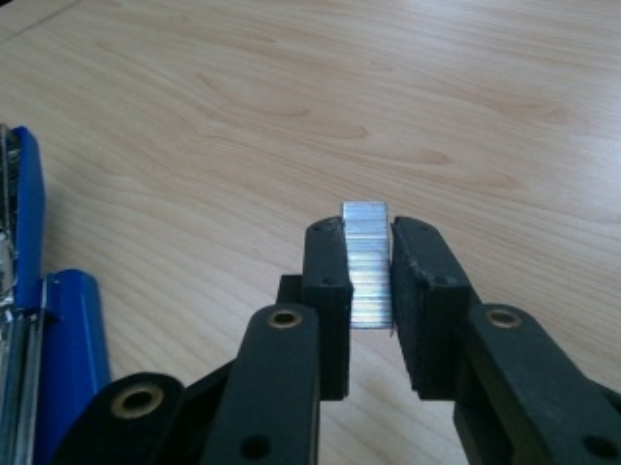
1. What's the range from the camera to the stapler at pixel (12, 320)?
About 16.3 cm.
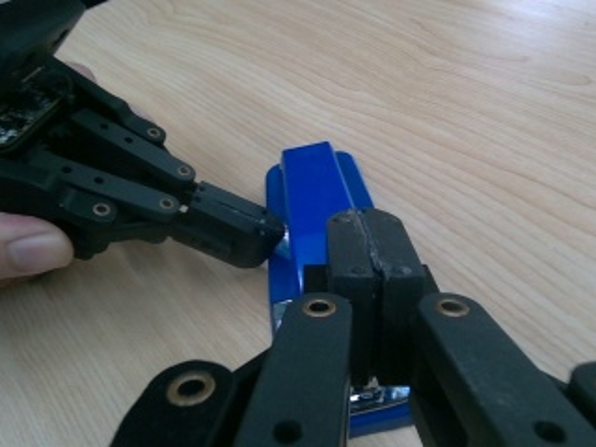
2. What's the range from the camera to point (360, 418)?
About 13.3 cm.
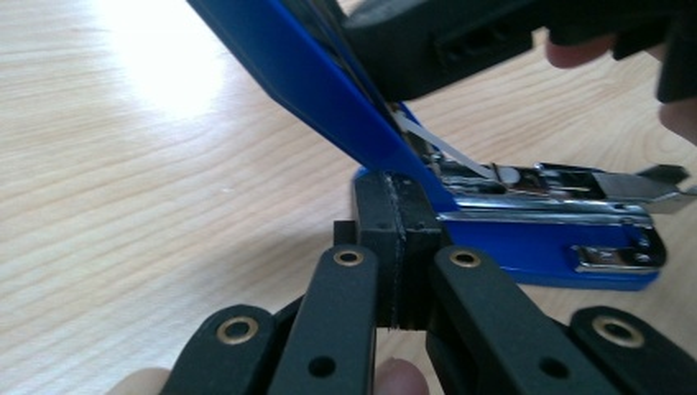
3. What's the range from the camera to the lid at pixel (304, 74)?
About 7.9 cm.
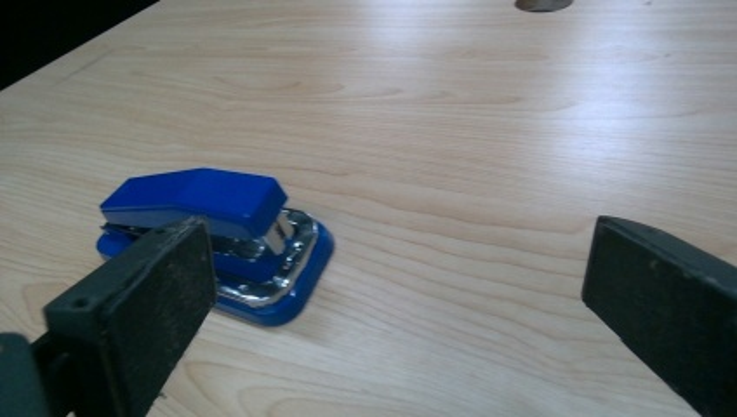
4. What's the range from the camera to point (440, 252)?
About 18.1 cm.
